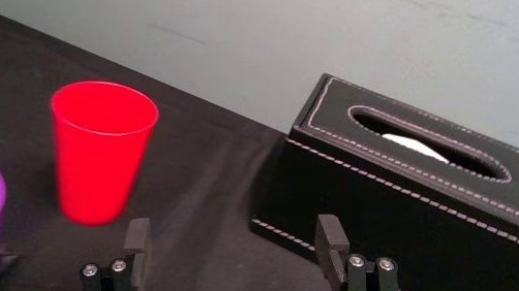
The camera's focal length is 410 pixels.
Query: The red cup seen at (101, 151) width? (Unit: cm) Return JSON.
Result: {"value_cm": 5.6}
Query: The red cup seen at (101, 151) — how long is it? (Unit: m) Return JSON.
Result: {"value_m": 0.094}
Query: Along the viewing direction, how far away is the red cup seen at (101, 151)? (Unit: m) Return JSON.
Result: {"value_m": 0.232}
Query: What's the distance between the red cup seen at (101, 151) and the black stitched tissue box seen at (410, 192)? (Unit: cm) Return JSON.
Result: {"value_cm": 18.6}
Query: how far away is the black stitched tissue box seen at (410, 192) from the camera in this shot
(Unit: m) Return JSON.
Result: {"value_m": 0.245}
